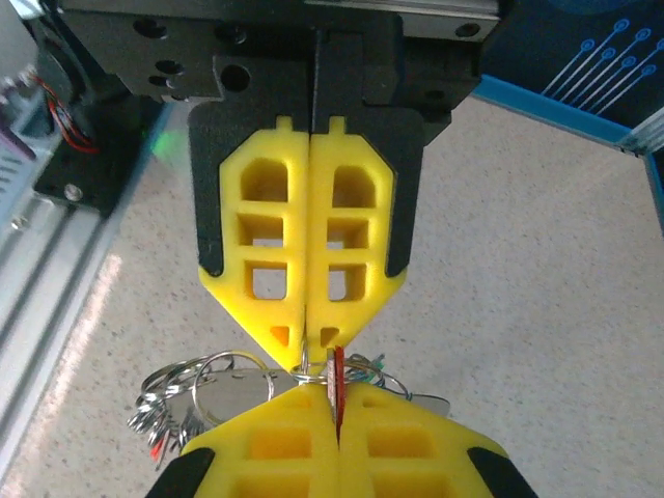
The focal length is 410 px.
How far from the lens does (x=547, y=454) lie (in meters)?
0.407

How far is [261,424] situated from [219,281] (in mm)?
37

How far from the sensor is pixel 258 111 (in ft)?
0.286

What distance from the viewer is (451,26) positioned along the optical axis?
0.325 feet

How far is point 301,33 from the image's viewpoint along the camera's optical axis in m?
0.087

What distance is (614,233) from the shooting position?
57.2 cm

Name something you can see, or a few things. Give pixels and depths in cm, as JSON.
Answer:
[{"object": "key", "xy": [339, 376], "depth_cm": 8.3}]

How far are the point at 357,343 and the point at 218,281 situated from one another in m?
0.320

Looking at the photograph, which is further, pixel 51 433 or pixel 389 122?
pixel 51 433

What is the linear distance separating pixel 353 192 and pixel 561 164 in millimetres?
612

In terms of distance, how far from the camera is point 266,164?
92 millimetres

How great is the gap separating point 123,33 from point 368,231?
0.069 metres

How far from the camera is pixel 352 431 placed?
68 millimetres

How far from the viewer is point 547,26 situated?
57.8 cm

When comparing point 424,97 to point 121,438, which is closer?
point 424,97

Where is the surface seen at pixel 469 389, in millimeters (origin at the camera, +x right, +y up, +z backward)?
(139, -140, -414)

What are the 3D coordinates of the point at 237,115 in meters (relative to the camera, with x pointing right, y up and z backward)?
(-0.021, 0.029, -0.087)

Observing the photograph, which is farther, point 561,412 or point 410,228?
point 561,412
